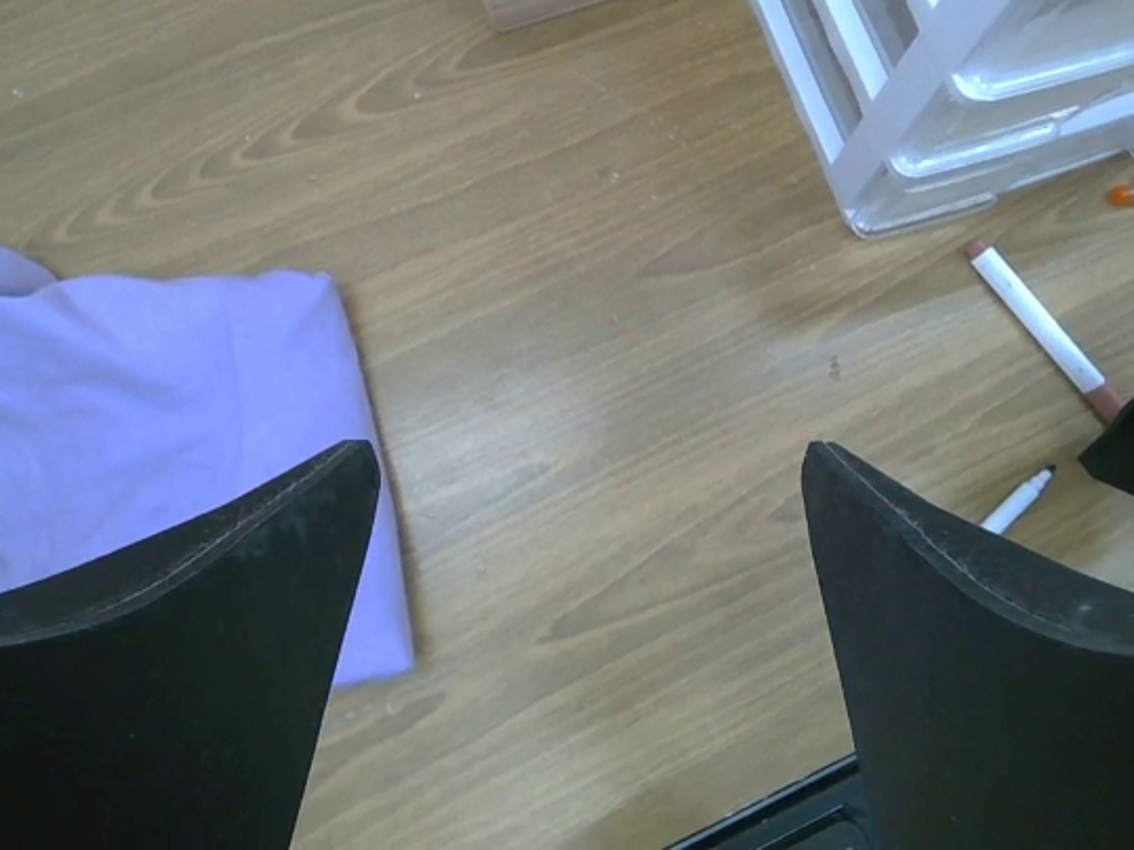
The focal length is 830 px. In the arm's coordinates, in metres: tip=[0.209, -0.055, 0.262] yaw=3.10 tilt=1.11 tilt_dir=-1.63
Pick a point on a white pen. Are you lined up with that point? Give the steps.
White pen: pixel (1021, 501)
Spot straight below the gripper: (592, 515)
Error right in the image ~ 0.206 m
Error up in the image ~ 0.006 m
Image right, in the arm's axes = (cos(yaw), sin(yaw)) = (cos(3.10), sin(3.10)) = (-0.999, 0.042)
Image up, in the arm's axes = (-sin(yaw), cos(yaw)) = (-0.042, -0.999)
Move = error right * image right + error up * image up = 0.206 * (-0.999, 0.042) + 0.006 * (-0.042, -0.999) = (-0.206, 0.003) m
Target = tip + move = (0.209, -0.055) + (-0.206, 0.003) = (0.003, -0.052) m
Length of the move = sqrt((-0.206)**2 + 0.003**2) = 0.206 m
Lined up (within 0.02 m)? 0.206 >= 0.02, so no
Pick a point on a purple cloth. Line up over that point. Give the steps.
Purple cloth: pixel (118, 407)
Spot straight below the gripper: (592, 515)
Error right in the image ~ -0.208 m
Error up in the image ~ 0.044 m
Image right, in the arm's axes = (cos(yaw), sin(yaw)) = (cos(3.10), sin(3.10)) = (-0.999, 0.042)
Image up, in the arm's axes = (-sin(yaw), cos(yaw)) = (-0.042, -0.999)
Move = error right * image right + error up * image up = -0.208 * (-0.999, 0.042) + 0.044 * (-0.042, -0.999) = (0.206, -0.053) m
Target = tip + move = (0.209, -0.055) + (0.206, -0.053) = (0.415, -0.108) m
Length of the move = sqrt(0.206**2 + (-0.053)**2) = 0.213 m
Already lined up (within 0.02 m)? 0.213 >= 0.02, so no
